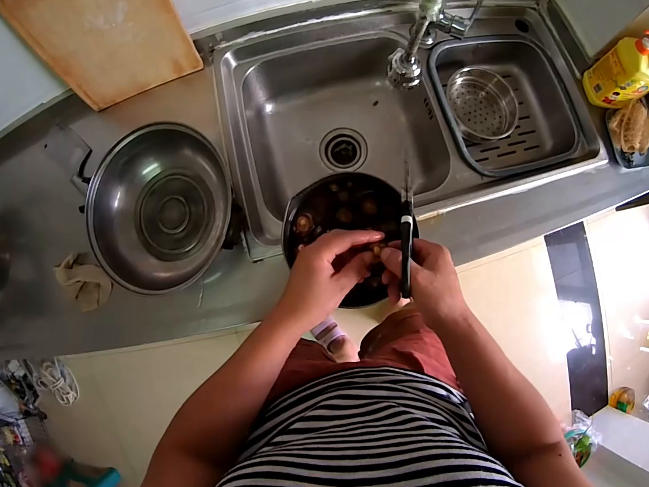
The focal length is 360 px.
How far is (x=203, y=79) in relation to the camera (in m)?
0.612

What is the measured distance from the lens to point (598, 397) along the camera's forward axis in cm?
125.0

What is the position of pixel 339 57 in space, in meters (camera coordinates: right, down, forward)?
(0.027, -0.389, 0.669)

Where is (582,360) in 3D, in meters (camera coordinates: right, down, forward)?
(1.182, 0.581, 1.264)

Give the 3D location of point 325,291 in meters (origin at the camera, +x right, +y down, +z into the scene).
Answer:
(0.001, 0.050, 0.369)

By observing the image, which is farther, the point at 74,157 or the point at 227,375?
the point at 74,157

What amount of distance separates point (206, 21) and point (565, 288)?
5.299 ft

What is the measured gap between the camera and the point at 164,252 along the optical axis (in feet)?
1.845

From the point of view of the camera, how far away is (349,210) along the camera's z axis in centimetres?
54.2

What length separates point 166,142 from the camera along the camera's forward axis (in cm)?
54.2

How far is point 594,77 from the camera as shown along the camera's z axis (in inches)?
20.73

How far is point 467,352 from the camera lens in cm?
34.3

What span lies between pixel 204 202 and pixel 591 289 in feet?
5.365

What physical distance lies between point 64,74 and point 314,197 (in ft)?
1.717

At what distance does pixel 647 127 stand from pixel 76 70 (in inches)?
45.93

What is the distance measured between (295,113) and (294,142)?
0.241 ft

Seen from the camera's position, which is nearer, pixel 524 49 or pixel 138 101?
pixel 138 101

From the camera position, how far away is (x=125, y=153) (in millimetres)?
537

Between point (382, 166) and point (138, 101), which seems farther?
point (382, 166)

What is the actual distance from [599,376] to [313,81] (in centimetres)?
179.8

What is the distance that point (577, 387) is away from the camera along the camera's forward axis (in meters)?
1.257
